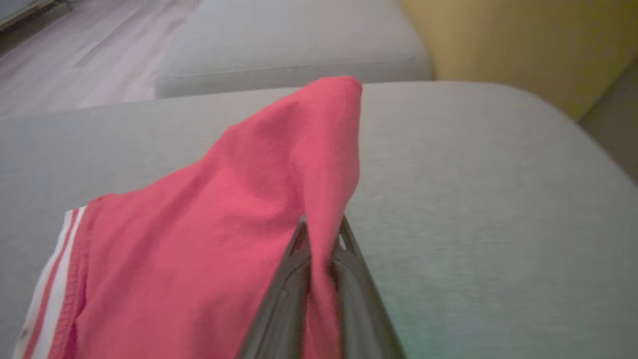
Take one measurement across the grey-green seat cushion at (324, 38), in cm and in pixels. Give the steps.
Actual span ~ 49.6 cm
Opposite edges: (168, 50), (416, 32)
Span in the image = sqrt((416 - 168)**2 + (50 - 32)**2) = 249 px
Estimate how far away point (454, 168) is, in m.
0.221
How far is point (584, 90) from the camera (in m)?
0.417
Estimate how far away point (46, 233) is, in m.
0.191
